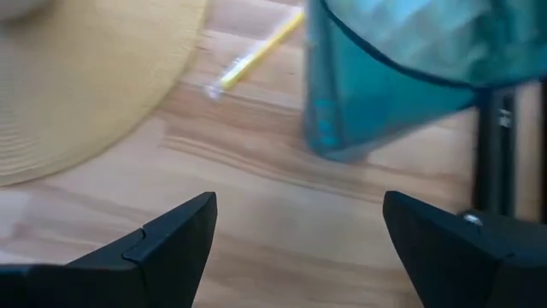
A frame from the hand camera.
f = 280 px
> can u tell if the yellow stick at (255, 54) is left or right of gripper
left
> Quick one: in the hand's frame, is the yellow stick at (255, 54) up or down from the tool line, and how far (millimetres)?
up by 53
> Going 130 millimeters along the direction the fingers point: short of the yellow stick at (255, 54) still? (Y/N)
Y
